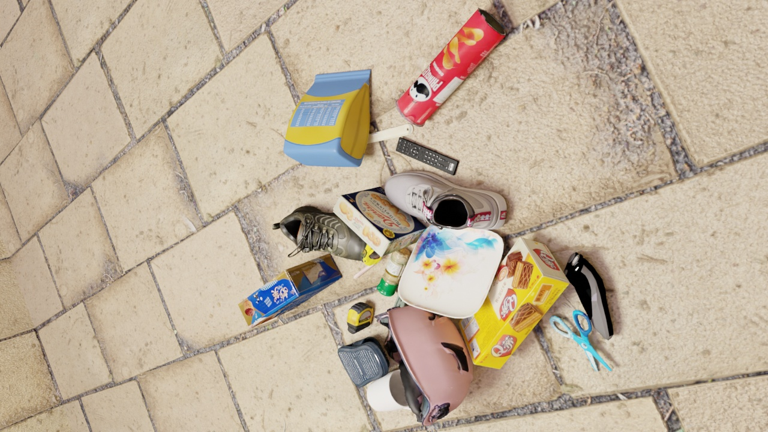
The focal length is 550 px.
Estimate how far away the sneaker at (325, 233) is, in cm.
122.7
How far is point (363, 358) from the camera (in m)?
1.190
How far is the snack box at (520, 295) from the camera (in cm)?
100.6
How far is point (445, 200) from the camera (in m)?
1.006
